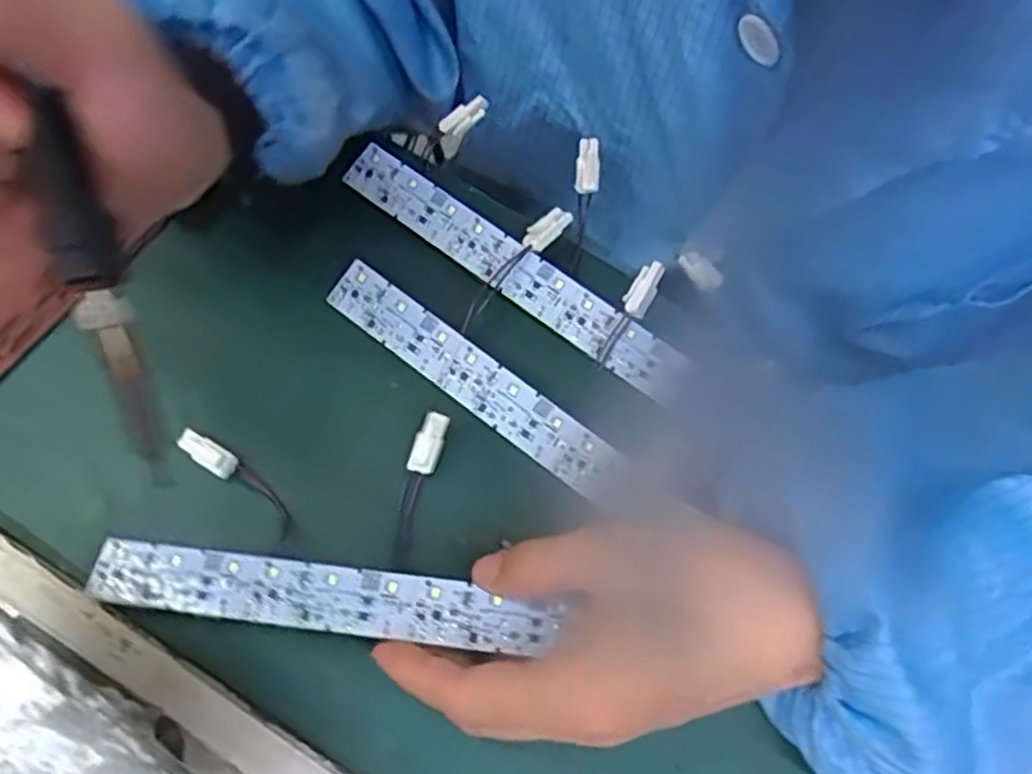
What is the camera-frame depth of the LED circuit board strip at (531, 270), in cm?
35.2
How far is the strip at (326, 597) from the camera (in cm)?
28.5
